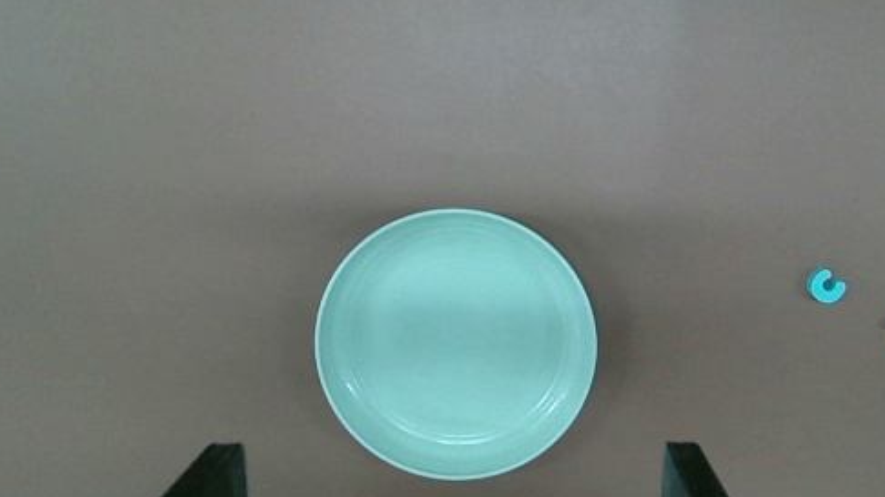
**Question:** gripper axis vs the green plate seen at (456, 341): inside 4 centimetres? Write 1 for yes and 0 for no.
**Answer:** 0

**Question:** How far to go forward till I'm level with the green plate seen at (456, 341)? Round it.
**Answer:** Looking down the gripper's axis, the fingertips are behind the green plate seen at (456, 341) by 35 centimetres.

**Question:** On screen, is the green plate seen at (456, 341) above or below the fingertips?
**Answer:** In the image, the green plate seen at (456, 341) is above the fingertips.

